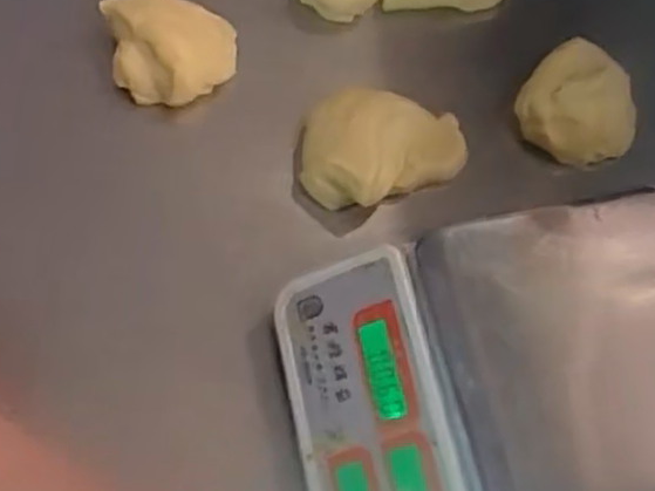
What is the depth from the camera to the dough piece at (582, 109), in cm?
67.1
